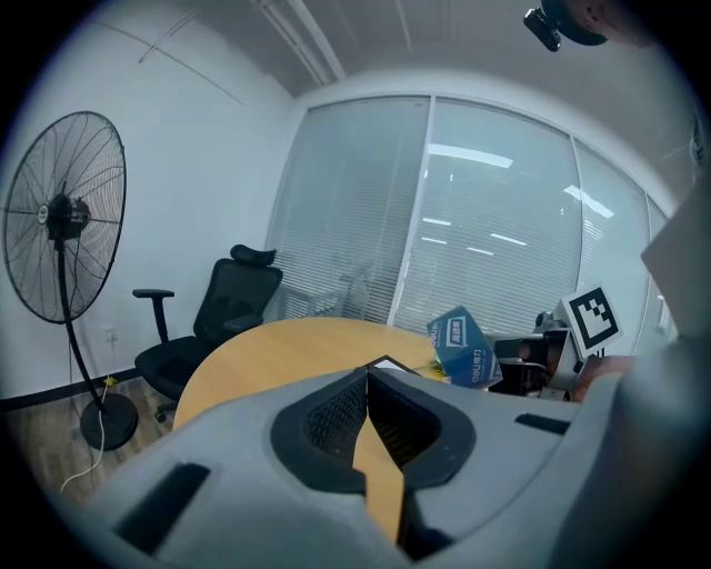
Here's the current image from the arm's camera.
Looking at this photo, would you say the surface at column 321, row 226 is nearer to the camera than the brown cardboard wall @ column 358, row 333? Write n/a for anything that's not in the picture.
n/a
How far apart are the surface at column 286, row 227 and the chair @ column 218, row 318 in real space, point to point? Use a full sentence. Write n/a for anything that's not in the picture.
The Euclidean distance from the surface at column 286, row 227 to the chair @ column 218, row 318 measures 77.0 cm.
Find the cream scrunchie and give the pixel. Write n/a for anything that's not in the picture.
n/a
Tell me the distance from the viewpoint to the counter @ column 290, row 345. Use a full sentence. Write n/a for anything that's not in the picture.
The distance between the lens and the counter @ column 290, row 345 is 49.8 cm.
